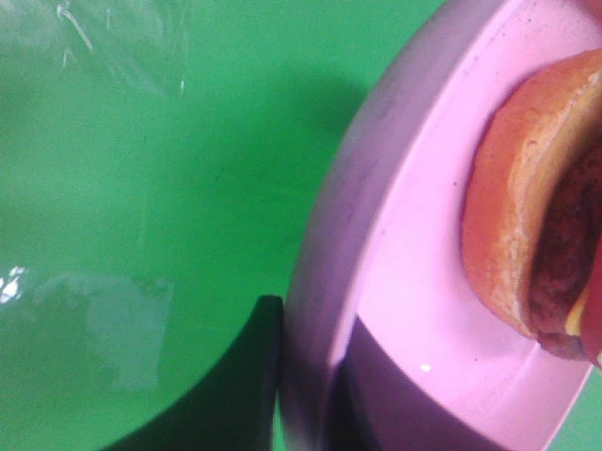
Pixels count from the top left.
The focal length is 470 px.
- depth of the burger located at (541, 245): 14 centimeters
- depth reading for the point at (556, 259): 14 centimeters
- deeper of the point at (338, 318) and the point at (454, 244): the point at (454, 244)
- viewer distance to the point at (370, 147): 9 centimeters
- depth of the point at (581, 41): 15 centimeters
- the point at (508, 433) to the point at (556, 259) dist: 10 centimeters
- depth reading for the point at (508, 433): 20 centimeters
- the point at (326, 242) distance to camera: 9 centimeters
